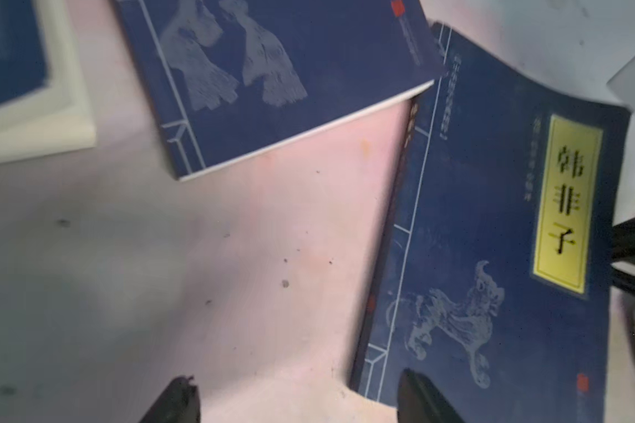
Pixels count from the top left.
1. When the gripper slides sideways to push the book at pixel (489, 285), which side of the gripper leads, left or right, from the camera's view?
right
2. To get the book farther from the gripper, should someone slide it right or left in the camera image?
right
